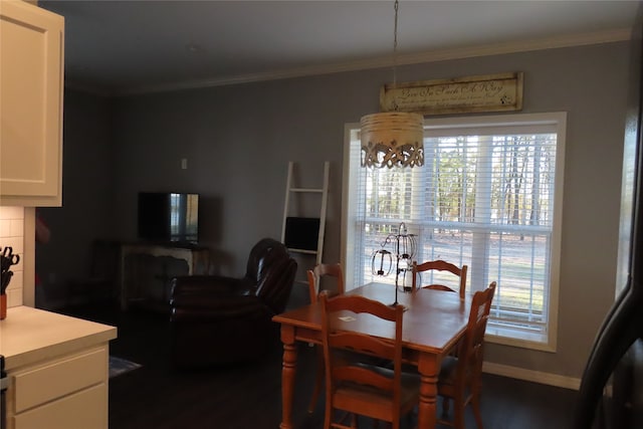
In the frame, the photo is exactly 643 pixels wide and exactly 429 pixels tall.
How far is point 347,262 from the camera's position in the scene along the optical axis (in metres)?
4.26

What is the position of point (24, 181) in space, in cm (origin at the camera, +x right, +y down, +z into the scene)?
(-113, -13, 178)

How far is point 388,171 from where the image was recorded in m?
4.18

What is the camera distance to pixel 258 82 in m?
4.70

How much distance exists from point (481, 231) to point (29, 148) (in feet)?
10.5

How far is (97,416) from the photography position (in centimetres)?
174

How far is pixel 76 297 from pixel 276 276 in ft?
10.2

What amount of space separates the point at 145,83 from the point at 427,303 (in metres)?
4.08

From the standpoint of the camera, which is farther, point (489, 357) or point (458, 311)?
point (489, 357)

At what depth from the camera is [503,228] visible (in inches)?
147

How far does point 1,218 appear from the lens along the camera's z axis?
1.93 metres

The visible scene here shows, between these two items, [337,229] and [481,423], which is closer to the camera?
[481,423]

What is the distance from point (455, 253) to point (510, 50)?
165 centimetres

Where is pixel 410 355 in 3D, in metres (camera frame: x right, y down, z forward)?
(0.41, 0.65, 2.16)

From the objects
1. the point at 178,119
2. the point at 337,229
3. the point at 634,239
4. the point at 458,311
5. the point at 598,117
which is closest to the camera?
the point at 634,239

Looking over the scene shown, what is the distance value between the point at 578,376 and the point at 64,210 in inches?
212

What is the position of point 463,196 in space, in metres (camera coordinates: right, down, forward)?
(1.18, -0.15, 3.88)

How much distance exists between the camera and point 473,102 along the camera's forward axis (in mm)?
3654

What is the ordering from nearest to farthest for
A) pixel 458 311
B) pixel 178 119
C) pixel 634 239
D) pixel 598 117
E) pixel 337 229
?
1. pixel 634 239
2. pixel 458 311
3. pixel 598 117
4. pixel 337 229
5. pixel 178 119

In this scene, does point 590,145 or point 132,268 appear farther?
point 132,268

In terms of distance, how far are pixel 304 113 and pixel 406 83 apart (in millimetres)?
1030

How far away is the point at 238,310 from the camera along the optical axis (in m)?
3.59

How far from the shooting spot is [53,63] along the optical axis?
1.87m
